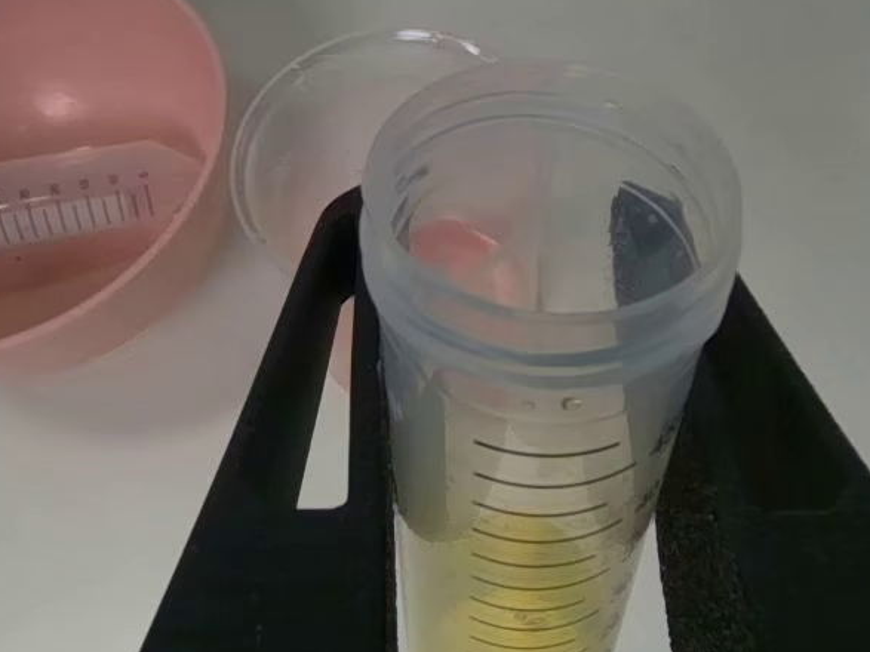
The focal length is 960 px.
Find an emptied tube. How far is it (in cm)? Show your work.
Position in the image: (11, 205)
Edges: (9, 162), (23, 259)
Size in pixels = √((23 - 9)² + (259 - 162)²) = 98 px
Real size ≈ 3.4 cm
Depth = focal length × real size / size in pixels = 960 × 3.4 / 98 = 33.3 cm
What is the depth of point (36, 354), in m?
0.273
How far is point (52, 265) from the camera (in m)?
0.345
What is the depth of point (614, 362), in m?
0.088
